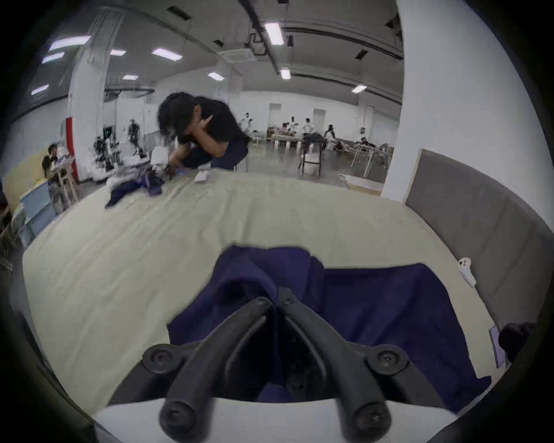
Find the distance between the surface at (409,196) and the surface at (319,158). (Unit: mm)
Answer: 2268
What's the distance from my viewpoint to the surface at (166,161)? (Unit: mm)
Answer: 715
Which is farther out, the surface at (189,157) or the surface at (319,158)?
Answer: surface at (319,158)
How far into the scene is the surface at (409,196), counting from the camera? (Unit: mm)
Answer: 810
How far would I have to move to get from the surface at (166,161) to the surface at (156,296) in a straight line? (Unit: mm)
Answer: 773
